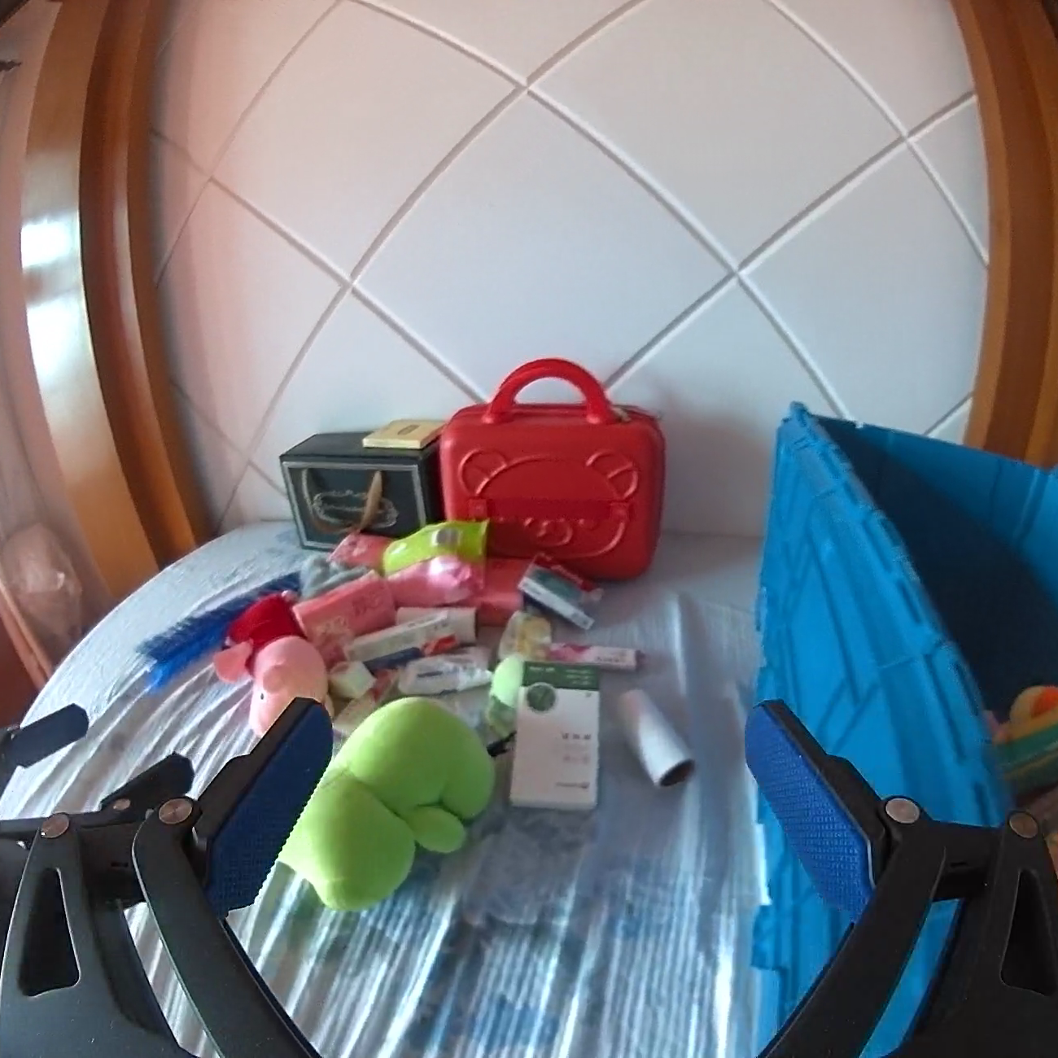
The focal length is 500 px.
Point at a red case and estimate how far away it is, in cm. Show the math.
Location: (565, 483)
Endpoints: (441, 437), (662, 487)
Size in the image = sqrt((662 - 441)^2 + (487 - 437)^2) = 227 px
Physical size ≈ 29.1 cm
Depth = focal length * physical size / size in the image = 500 * 29.1 / 227 = 64.1 cm
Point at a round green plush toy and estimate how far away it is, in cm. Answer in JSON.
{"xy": [411, 776], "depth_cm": 35.8}
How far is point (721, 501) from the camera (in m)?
0.79
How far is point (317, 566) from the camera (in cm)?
65.3
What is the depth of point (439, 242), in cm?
63.2
